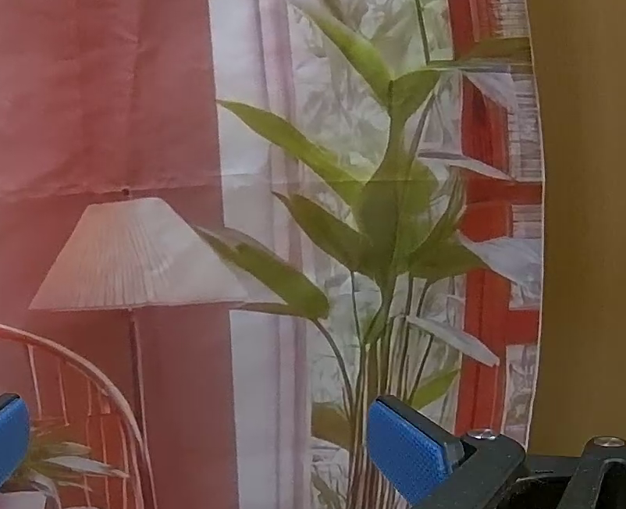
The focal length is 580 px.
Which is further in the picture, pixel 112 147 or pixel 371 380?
pixel 371 380

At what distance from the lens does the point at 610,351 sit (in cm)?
73.8

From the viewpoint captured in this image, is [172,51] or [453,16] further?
[453,16]

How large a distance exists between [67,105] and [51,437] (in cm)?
40.2

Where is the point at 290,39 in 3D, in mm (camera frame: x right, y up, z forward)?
(-18, 232, 604)

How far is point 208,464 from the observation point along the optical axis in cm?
69.2

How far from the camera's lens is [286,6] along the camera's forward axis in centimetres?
59.8

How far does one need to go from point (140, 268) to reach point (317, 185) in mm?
213

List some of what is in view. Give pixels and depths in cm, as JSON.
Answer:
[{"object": "hanging printed backdrop", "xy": [66, 88], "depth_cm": 56.7}]

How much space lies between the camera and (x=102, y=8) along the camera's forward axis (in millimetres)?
561

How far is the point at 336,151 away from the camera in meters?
0.63

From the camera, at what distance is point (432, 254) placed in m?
0.67

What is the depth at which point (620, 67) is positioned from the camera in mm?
704

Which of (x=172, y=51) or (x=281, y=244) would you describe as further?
(x=281, y=244)

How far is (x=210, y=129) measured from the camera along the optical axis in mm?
603

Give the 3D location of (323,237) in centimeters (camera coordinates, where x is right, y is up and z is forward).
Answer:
(1.2, 1.8, 64.6)

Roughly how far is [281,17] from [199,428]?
48.5 cm

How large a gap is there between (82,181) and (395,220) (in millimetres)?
346
